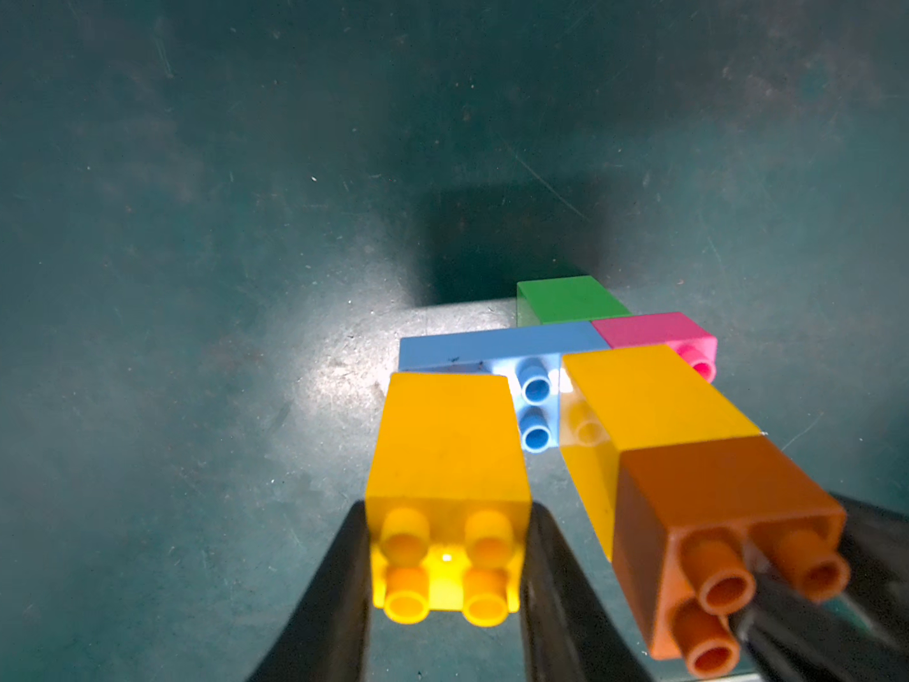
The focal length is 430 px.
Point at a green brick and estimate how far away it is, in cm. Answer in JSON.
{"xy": [554, 301], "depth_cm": 15.7}
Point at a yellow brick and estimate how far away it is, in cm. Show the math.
Pixel: (448, 492)
Edges: (366, 496), (531, 501)
Apparent span = √((531 − 366)² + (501 − 496)²) = 165 px
Actual span ≈ 3.2 cm
Depth = focal length × actual span / apparent span = 430 × 3.2 / 165 = 8.3 cm
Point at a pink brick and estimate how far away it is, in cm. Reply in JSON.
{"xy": [669, 329], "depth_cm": 13.1}
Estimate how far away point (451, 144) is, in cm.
15.6
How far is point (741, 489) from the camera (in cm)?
8.2
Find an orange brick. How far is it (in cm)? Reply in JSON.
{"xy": [720, 508], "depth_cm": 7.9}
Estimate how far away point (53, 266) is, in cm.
16.3
